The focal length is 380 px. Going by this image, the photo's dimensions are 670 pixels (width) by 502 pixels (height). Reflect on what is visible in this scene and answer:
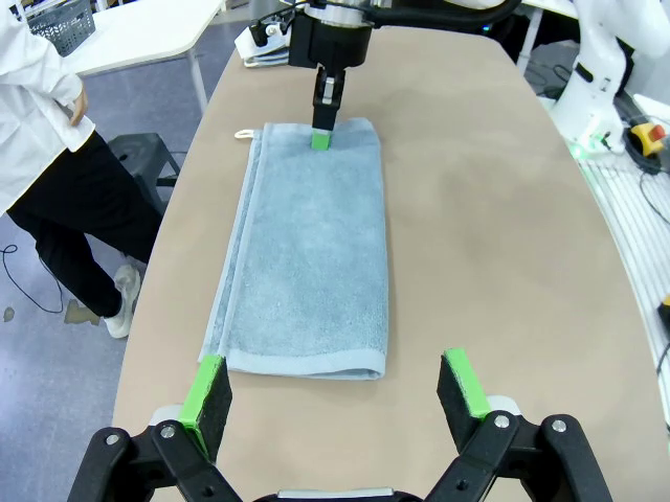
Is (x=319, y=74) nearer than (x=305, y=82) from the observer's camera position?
Yes

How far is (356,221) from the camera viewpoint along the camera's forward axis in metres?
0.433

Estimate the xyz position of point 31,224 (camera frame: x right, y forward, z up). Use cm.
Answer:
(-81.8, 79.7, 9.1)

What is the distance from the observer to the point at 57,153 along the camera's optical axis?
61.9cm

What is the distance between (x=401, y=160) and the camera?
49.4cm

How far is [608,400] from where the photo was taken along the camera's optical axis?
30.7 cm

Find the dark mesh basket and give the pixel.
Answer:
[60,23]

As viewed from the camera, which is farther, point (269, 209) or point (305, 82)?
point (305, 82)

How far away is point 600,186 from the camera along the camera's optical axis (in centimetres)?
67.5

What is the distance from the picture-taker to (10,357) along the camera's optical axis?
118.2 centimetres

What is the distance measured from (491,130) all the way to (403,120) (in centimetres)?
14.3

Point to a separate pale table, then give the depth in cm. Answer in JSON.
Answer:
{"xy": [146, 36], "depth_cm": 81.5}

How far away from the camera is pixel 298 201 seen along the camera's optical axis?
0.450 meters

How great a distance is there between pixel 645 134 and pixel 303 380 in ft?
3.325

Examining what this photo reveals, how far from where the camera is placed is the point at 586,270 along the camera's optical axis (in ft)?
1.302

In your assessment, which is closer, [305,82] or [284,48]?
[305,82]

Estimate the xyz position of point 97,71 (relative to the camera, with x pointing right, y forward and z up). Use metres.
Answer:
(-0.595, 0.747, 0.470)

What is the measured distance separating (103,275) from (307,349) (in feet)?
3.484

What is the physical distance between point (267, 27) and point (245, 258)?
27.6cm
